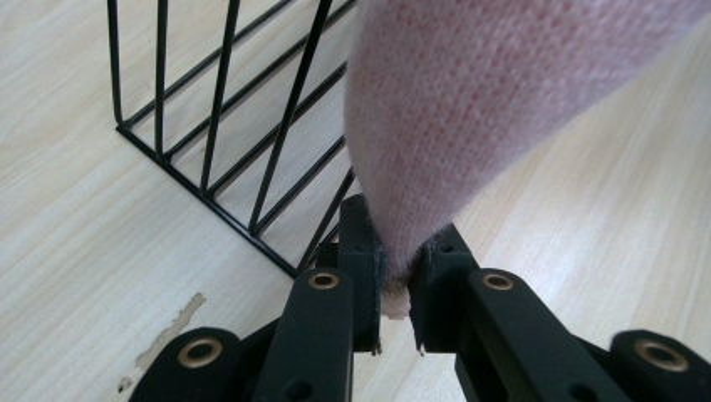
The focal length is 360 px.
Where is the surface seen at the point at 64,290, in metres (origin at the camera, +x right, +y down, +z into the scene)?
(-0.132, 0.041, 0.165)

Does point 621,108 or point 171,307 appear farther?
point 621,108

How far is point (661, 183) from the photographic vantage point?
227mm

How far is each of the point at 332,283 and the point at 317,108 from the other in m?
0.162

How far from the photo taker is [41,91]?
0.199m

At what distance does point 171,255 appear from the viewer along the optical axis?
6.93 inches

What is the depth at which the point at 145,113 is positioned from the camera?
198 millimetres

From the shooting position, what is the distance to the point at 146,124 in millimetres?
198

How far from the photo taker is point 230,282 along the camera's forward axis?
6.88 inches

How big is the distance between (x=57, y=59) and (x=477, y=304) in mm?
259

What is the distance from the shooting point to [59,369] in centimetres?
15.4

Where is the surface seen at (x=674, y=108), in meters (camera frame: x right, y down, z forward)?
(0.224, -0.065, 0.251)

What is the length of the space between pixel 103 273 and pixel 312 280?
0.482ft

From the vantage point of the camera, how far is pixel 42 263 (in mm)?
168

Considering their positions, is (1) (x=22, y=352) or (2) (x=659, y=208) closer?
(1) (x=22, y=352)

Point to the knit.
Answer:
[485, 108]

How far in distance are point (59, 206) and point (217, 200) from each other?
0.075 m

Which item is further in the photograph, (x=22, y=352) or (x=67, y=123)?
(x=67, y=123)
